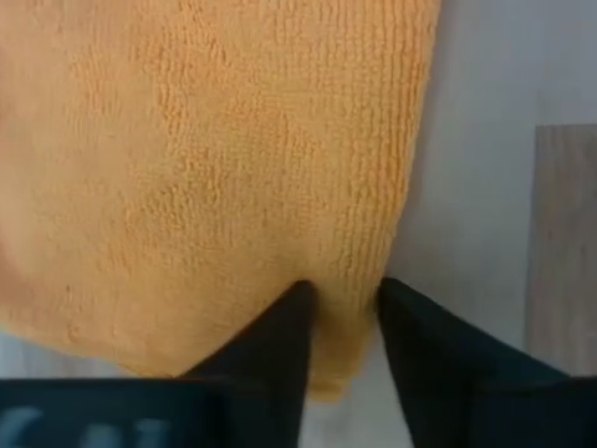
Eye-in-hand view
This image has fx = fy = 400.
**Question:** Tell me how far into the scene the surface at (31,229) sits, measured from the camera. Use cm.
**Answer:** approx. 12.6 centimeters

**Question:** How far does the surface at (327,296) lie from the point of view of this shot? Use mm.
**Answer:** approx. 101 millimeters

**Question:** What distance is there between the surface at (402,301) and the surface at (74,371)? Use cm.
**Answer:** approx. 11.3 centimeters

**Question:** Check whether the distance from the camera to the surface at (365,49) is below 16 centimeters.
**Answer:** yes

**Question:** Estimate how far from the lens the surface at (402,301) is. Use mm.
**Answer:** approx. 89 millimeters

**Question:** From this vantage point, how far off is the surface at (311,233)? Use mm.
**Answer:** approx. 100 millimeters

